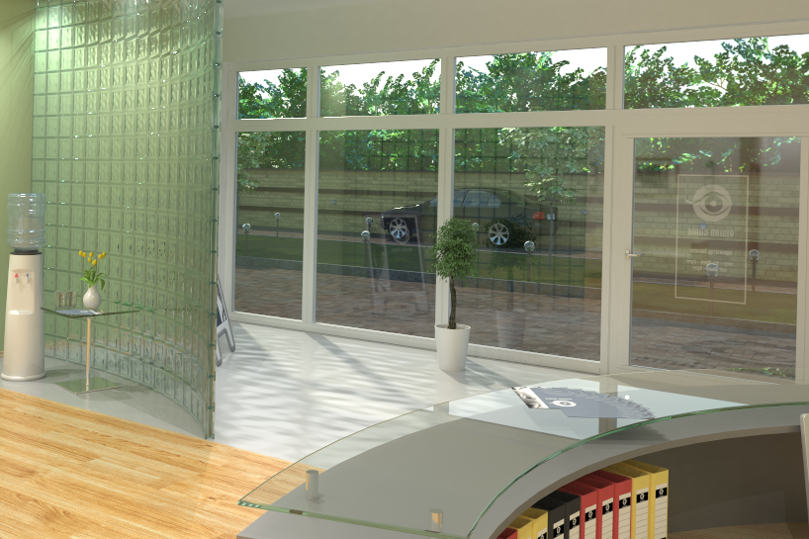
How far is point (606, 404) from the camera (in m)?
2.205
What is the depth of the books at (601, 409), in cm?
215.5
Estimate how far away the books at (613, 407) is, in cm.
217.3
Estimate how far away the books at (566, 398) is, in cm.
225.3
